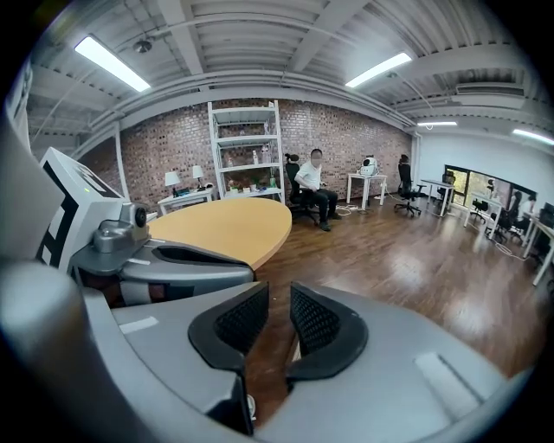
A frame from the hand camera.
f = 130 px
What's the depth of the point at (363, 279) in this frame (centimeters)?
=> 101.8 cm
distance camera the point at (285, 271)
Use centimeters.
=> 124.1 cm
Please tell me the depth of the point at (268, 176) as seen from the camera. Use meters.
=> 2.555 m
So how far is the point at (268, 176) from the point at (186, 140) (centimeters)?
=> 174.6 cm
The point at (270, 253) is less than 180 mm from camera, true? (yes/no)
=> no
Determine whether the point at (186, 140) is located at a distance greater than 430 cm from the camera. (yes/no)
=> no
